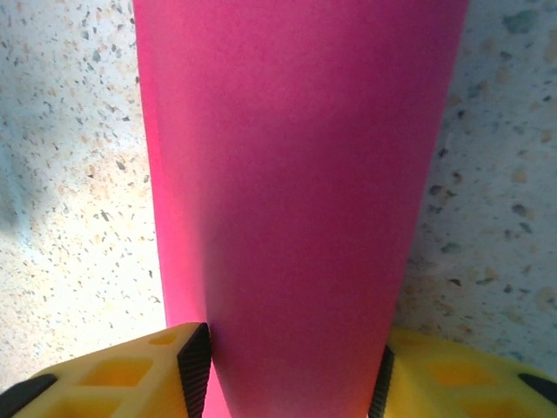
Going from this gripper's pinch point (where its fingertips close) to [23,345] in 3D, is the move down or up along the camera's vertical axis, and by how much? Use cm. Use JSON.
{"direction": "down", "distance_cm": 5.8}

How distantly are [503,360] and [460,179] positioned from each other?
0.120ft

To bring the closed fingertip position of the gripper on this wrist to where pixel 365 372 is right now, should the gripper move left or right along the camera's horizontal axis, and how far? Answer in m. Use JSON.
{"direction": "right", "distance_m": 0.018}

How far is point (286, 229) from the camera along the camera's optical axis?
6.6 cm

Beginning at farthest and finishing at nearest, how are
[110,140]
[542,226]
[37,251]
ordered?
[37,251], [110,140], [542,226]

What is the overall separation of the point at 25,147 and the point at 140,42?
0.090 meters

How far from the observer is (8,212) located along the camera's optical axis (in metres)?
0.176

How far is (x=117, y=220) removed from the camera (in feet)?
0.429

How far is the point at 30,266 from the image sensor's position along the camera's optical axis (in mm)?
185

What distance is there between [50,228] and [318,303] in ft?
0.486

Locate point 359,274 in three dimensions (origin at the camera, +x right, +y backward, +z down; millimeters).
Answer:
(15, -65, 12)

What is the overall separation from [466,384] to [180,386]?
0.055m

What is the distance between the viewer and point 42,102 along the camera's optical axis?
0.129 meters

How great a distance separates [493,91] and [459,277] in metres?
0.039

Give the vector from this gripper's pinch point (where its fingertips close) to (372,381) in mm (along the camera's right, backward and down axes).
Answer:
(21, 13, 5)

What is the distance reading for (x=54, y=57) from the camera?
0.117 metres

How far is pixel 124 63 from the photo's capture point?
0.102 m

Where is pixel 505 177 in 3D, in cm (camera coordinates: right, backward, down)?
(4.3, -6.4, -0.7)

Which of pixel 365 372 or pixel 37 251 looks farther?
pixel 37 251

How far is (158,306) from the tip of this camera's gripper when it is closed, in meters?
0.066

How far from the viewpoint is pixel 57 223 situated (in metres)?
0.154

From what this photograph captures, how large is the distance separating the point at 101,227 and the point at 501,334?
0.455 feet

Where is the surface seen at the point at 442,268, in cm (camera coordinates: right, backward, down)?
(3.6, -7.6, 1.3)

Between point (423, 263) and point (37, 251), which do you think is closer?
point (423, 263)

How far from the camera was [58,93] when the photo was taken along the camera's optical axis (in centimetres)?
12.3

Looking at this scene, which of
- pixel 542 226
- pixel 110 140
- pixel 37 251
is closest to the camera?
pixel 542 226

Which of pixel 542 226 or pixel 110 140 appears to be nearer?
pixel 542 226
